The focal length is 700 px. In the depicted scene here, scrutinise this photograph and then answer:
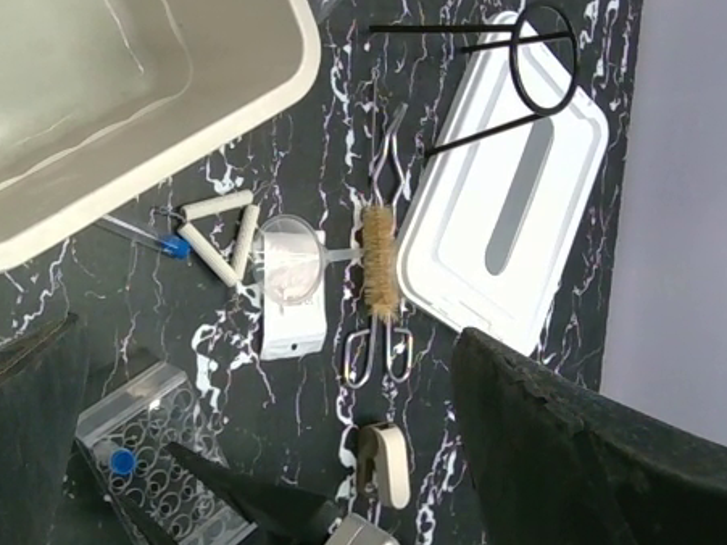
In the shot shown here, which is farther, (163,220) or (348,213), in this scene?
(348,213)

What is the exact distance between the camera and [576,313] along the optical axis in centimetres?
80.1

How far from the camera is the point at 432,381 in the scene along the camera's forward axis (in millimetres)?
651

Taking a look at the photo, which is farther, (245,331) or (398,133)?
(398,133)

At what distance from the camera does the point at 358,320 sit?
584mm

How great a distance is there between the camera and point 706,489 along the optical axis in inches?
2.64

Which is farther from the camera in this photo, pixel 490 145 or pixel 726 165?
pixel 726 165

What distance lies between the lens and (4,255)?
10.09 inches

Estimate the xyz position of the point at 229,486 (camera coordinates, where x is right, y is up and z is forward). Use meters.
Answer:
(-0.073, -0.115, 0.373)

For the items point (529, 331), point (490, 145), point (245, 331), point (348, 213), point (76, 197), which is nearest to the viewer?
point (76, 197)

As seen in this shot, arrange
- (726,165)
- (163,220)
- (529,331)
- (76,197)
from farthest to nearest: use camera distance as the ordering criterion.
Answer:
(726,165), (529,331), (163,220), (76,197)

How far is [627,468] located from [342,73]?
50.1 centimetres

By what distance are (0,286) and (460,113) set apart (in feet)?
1.353

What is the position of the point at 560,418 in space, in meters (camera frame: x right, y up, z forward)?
(0.026, -0.019, 0.097)

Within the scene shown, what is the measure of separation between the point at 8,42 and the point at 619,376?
2.404 feet

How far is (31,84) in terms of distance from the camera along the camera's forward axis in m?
0.385

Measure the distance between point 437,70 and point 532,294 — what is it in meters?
0.242

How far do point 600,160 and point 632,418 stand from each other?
72.3 cm

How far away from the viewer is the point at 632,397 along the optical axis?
847 millimetres

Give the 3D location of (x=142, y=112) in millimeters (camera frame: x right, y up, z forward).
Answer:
(-134, 97, 406)

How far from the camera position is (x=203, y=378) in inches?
19.25

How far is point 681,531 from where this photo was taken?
0.070m

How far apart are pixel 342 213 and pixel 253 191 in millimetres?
86
